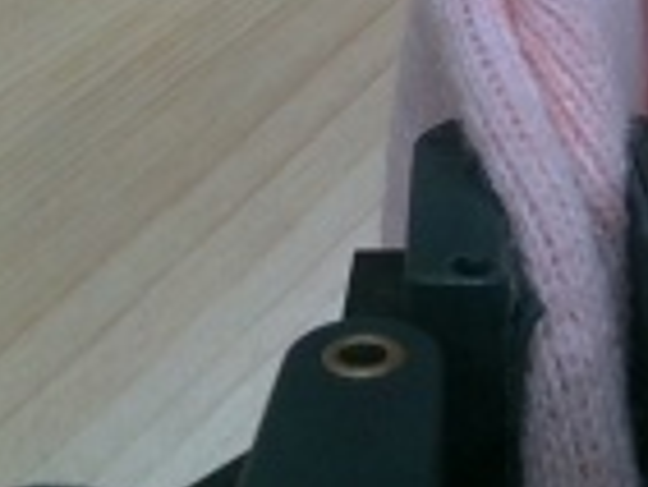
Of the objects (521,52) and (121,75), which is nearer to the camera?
(521,52)

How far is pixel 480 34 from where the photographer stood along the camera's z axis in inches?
3.75

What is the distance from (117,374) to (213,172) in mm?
44

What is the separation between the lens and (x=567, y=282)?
8.7cm

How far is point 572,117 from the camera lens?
0.299ft

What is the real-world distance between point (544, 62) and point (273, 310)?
11.4 cm

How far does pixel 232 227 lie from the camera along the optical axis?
20.5 cm

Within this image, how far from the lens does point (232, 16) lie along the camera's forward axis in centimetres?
22.0

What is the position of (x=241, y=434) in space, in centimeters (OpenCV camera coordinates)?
(-1.4, 3.5, 19.2)

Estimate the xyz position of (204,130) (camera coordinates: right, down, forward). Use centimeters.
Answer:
(-2.4, -2.4, 21.2)

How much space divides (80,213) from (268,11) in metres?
0.059

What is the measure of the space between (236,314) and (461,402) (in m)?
0.122

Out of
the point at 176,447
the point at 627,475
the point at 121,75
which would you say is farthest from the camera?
the point at 121,75

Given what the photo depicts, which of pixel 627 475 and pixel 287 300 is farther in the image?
pixel 287 300

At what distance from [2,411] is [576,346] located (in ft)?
0.463

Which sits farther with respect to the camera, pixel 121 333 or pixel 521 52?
pixel 121 333

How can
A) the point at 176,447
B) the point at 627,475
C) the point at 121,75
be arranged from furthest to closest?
the point at 121,75 → the point at 176,447 → the point at 627,475

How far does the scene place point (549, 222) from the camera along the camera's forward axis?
0.088 m

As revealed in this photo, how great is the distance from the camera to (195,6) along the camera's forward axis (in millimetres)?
222

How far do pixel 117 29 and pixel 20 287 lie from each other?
2.32 inches

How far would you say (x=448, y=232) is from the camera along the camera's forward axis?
0.085 meters

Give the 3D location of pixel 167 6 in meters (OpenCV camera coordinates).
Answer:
(-0.034, -0.053, 0.222)

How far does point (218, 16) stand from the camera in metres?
0.221
